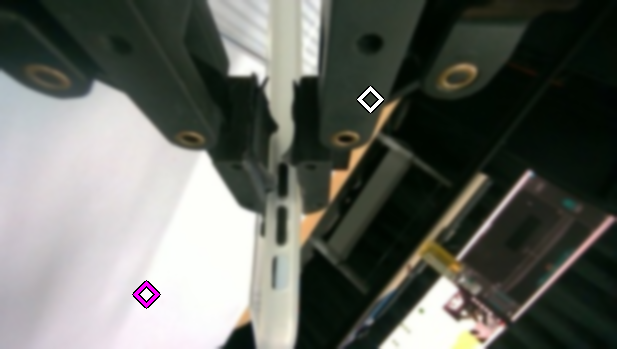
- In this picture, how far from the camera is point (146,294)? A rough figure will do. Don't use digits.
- thirty-six centimetres
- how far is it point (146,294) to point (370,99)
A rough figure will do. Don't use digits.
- thirty-nine centimetres
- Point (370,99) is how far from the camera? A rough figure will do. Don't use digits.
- six centimetres
